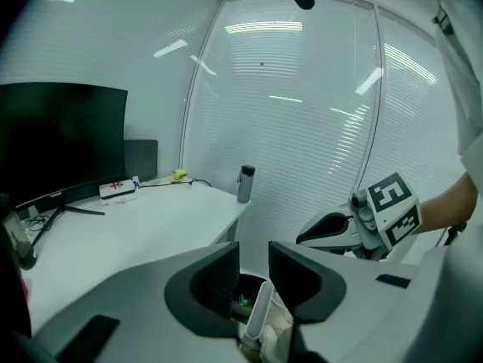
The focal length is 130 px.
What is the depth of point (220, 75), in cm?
67.8
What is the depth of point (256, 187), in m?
0.770
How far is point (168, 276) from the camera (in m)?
0.047
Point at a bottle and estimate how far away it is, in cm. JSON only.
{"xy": [246, 173], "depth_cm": 63.9}
